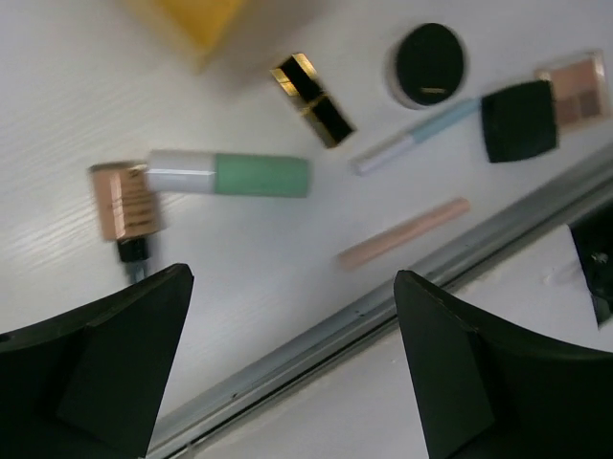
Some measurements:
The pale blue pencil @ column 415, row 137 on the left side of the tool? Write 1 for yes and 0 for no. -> 0
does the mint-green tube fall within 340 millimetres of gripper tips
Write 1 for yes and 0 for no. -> 1
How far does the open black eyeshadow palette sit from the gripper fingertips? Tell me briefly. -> 290 millimetres in a straight line.
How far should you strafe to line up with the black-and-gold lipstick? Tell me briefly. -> 9 millimetres to the right or so.
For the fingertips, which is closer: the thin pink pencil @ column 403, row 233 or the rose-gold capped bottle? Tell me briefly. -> The rose-gold capped bottle — that one's closer.
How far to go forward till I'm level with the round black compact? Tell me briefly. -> Still 210 millimetres.
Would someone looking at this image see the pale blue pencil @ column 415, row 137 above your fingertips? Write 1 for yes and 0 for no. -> 1.
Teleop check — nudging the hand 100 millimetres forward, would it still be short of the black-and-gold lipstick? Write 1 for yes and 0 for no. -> 1
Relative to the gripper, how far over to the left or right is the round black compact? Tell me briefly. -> 101 millimetres to the right.
